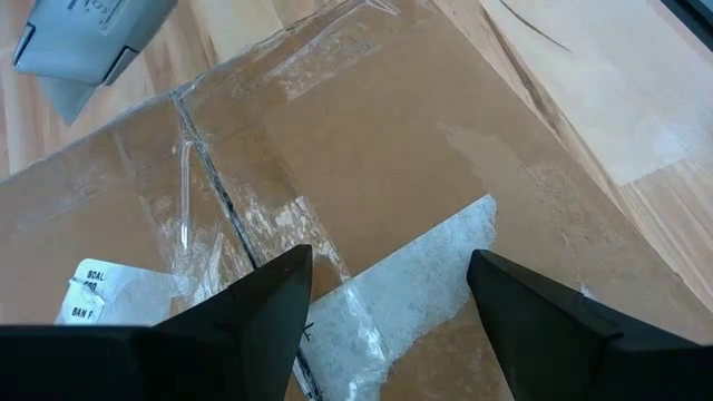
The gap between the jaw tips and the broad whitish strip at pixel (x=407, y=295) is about 0.9 centimetres.
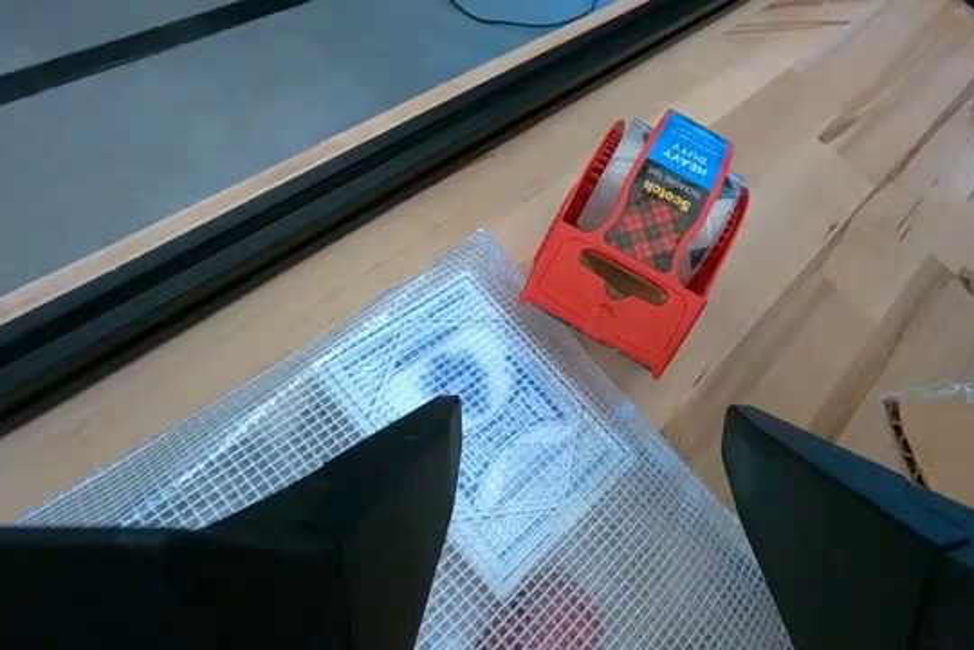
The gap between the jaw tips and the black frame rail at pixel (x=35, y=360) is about 17.4 centimetres.
